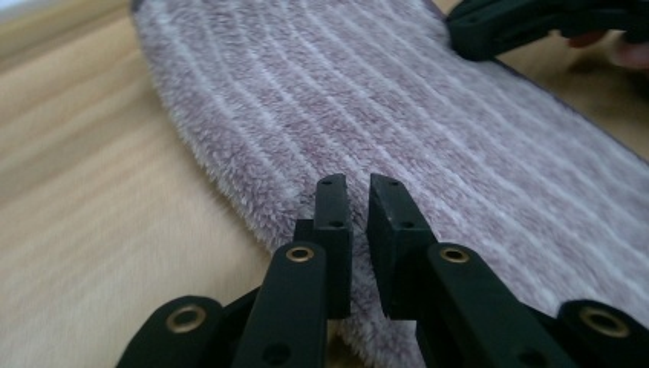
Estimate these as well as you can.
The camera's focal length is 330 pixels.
Question: What's the depth of the spot at (435, 203) in this frame? Measure in cm. Roughly is fine.
Answer: 11 cm

Question: Estimate depth: the spot at (587, 189). Measure in cm. Roughly is fine.
Answer: 13 cm

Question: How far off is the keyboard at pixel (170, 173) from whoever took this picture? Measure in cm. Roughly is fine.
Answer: not visible

Question: Between the spot at (256, 95) and the towel at pixel (429, 115), what's the distance? Measure in cm. Roughly is fine.
Answer: 7 cm

